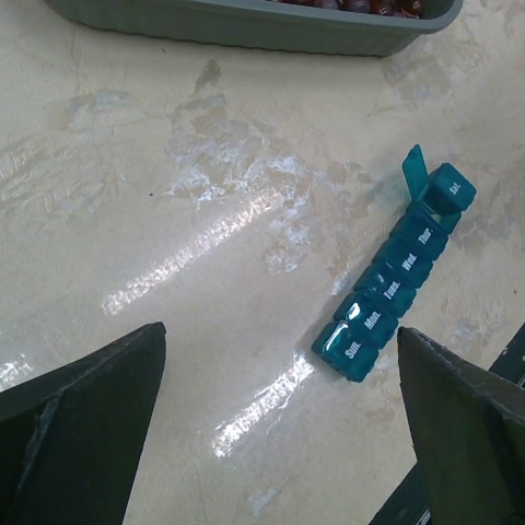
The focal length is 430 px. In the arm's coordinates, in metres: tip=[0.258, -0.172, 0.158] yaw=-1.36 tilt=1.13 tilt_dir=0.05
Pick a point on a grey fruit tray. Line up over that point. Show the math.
Grey fruit tray: at (260, 24)
Going straight down, the gripper lands at: (216, 356)
Offset right in the image ≈ 0.012 m
Offset up in the image ≈ 0.228 m
Image right, in the arm's axes = (cos(yaw), sin(yaw)) = (cos(-1.36), sin(-1.36)) = (0.209, -0.978)
Image up, in the arm's axes = (-sin(yaw), cos(yaw)) = (0.978, 0.209)
Move = offset right * image right + offset up * image up = 0.012 * (0.209, -0.978) + 0.228 * (0.978, 0.209) = (0.225, 0.036) m
Target = tip + move = (0.258, -0.172) + (0.225, 0.036) = (0.483, -0.136) m
Length of the move = sqrt(0.225^2 + 0.036^2) = 0.228 m
Lined up already (within 0.02 m)? 0.228 >= 0.02, so no
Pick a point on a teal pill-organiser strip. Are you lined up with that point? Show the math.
Teal pill-organiser strip: at (365, 322)
Going straight down, the gripper lands at: (216, 356)
Offset right in the image ≈ 0.101 m
Offset up in the image ≈ 0.024 m
Image right, in the arm's axes = (cos(yaw), sin(yaw)) = (cos(-1.36), sin(-1.36)) = (0.209, -0.978)
Image up, in the arm's axes = (-sin(yaw), cos(yaw)) = (0.978, 0.209)
Move = offset right * image right + offset up * image up = 0.101 * (0.209, -0.978) + 0.024 * (0.978, 0.209) = (0.045, -0.094) m
Target = tip + move = (0.258, -0.172) + (0.045, -0.094) = (0.303, -0.266) m
Length of the move = sqrt(0.045^2 + (-0.094)^2) = 0.104 m
Lined up (within 0.02 m)? 0.104 >= 0.02, so no
